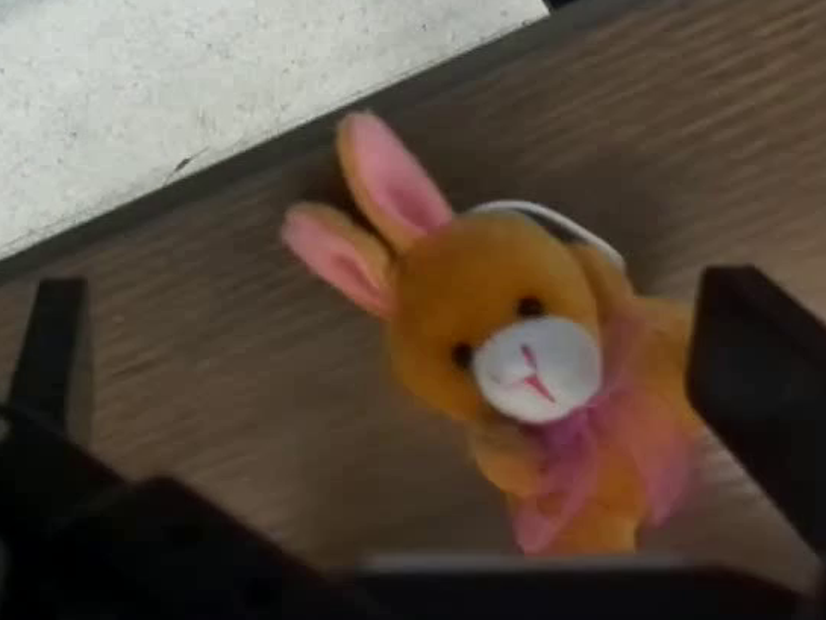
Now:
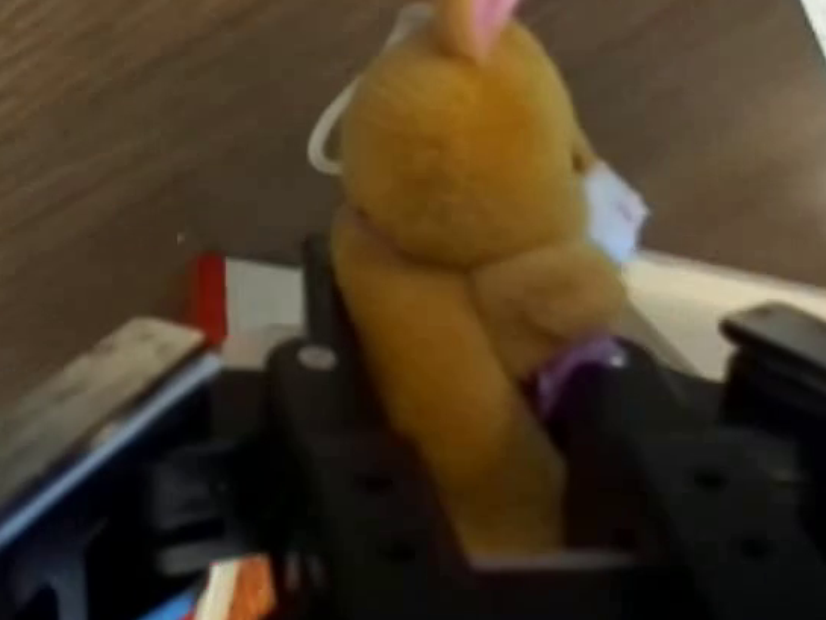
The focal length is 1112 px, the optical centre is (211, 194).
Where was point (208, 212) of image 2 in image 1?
out of view
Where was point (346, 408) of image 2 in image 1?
on the gripper
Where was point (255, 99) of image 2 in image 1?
hidden
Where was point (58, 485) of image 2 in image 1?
on the gripper
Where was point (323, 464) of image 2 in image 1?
on the gripper
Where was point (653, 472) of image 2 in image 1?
on the gripper
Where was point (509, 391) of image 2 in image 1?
on the gripper
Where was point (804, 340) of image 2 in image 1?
moved
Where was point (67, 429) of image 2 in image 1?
on the gripper
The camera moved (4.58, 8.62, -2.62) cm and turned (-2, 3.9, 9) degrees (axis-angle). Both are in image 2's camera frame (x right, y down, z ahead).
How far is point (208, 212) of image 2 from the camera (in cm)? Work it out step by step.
Same point in image 1: out of view, so can't triangulate
Depth by eye ≈ 26.7 cm
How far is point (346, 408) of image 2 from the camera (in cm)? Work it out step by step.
Same point in image 1: it moves with the camera, so can't triangulate
Depth by eye ≈ 11.7 cm
